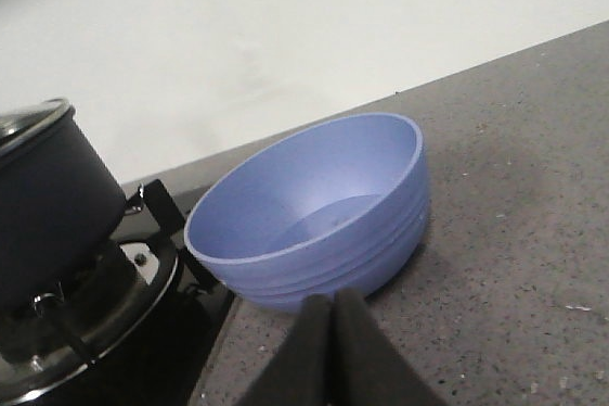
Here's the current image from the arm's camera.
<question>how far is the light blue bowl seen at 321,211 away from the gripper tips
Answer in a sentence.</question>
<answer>Distance from the claw tips to the light blue bowl seen at 321,211 is estimated at 26.6 cm.</answer>
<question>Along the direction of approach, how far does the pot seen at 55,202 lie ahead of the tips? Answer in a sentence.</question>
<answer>The forward distance from the fingertips along the approach axis to the pot seen at 55,202 is 22.0 cm.</answer>
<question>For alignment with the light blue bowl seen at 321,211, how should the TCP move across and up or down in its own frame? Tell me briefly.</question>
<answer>Move 0.7 cm to the left and 8.0 cm down.</answer>
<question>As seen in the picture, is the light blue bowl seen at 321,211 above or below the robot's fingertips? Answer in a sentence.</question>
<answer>The light blue bowl seen at 321,211 appears above the robot's fingertips in the picture.</answer>
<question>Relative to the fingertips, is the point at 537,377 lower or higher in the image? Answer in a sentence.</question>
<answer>In the image, the point at 537,377 appears lower than the fingertips.</answer>
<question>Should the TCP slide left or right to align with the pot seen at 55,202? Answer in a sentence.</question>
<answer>With the gripper as reference, the pot seen at 55,202 sits to the left.</answer>
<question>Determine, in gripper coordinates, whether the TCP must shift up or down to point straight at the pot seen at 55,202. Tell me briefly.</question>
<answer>The gripper should go down.</answer>
